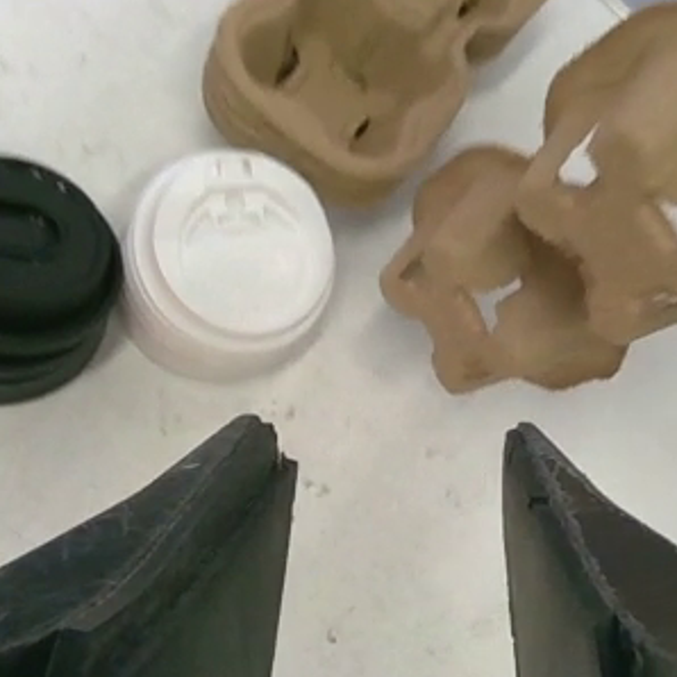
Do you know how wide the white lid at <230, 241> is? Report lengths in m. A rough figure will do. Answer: 0.09
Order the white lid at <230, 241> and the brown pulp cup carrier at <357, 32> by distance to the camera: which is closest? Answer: white lid
